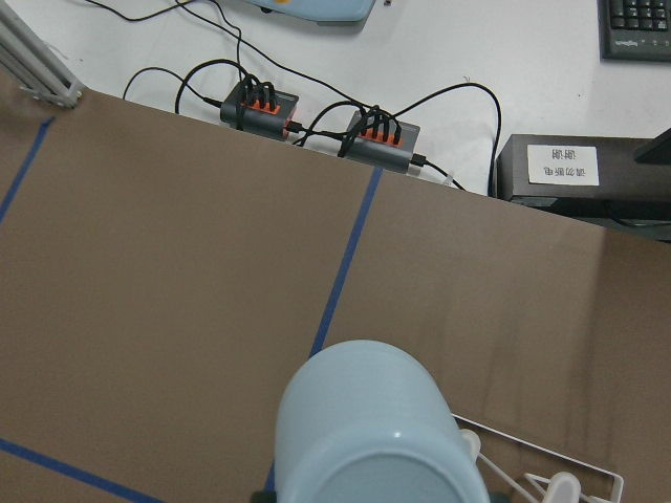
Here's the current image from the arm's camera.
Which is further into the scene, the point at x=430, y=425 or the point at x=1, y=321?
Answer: point at x=1, y=321
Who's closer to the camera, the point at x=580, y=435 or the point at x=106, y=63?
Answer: point at x=580, y=435
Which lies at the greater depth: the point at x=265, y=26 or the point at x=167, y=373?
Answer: point at x=265, y=26
